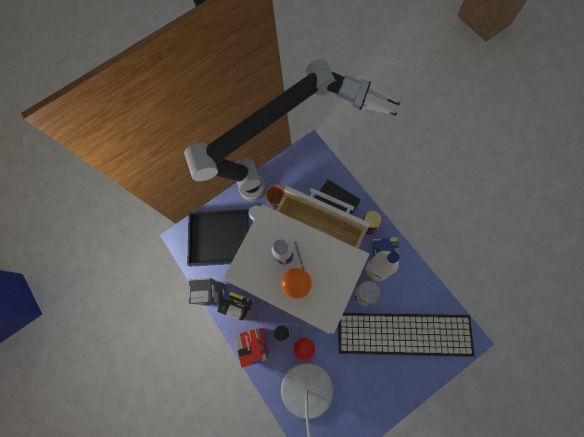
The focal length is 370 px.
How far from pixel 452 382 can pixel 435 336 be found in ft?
2.610

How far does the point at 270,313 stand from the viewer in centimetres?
126.9

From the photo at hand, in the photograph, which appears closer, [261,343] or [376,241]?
[261,343]

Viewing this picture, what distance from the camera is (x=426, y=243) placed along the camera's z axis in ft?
6.522

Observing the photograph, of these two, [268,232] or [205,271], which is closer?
[268,232]

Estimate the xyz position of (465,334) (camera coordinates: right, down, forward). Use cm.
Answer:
(56.6, 37.9, 119.8)

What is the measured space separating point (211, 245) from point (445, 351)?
868 millimetres

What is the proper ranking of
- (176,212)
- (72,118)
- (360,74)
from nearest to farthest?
(72,118)
(176,212)
(360,74)

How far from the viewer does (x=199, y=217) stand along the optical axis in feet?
4.509

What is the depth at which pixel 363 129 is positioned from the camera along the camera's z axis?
2191mm

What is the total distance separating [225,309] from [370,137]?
1.441m

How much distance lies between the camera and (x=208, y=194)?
1.851 m

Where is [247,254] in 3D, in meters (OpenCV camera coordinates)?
(-0.104, 0.084, 0.871)

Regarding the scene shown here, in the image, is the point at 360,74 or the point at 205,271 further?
the point at 360,74

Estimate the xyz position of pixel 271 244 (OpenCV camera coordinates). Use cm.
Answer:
(-5.0, 6.3, 87.3)

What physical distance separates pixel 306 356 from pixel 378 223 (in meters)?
0.490

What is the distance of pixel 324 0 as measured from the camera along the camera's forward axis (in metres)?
2.460

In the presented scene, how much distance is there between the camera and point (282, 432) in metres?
1.785

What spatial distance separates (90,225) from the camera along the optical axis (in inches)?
83.87

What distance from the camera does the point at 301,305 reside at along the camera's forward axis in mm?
832

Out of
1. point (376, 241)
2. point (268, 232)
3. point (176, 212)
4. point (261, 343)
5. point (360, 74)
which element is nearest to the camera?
point (268, 232)

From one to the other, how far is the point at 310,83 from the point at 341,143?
105.0 centimetres

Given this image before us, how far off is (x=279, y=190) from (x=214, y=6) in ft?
1.990
